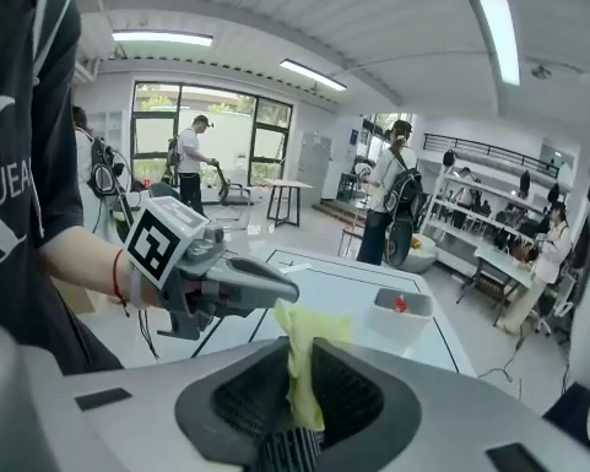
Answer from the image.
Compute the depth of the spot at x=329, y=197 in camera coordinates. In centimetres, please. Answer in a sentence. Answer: The range from the camera to the spot at x=329, y=197 is 512.8 centimetres.
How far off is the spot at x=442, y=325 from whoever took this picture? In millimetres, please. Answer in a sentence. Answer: Relative to the camera, the spot at x=442, y=325 sits at a depth of 370 millimetres.
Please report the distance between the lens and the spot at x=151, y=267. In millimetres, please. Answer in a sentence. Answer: From the viewpoint of this photo, the spot at x=151, y=267 is 153 millimetres away.
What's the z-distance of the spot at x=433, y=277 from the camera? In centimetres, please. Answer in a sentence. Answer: The distance from the camera to the spot at x=433, y=277 is 218.2 centimetres.
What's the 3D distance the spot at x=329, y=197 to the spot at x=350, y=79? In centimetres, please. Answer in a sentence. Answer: The Euclidean distance from the spot at x=329, y=197 to the spot at x=350, y=79 measures 299.7 centimetres.
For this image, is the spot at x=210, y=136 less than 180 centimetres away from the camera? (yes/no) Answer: No.
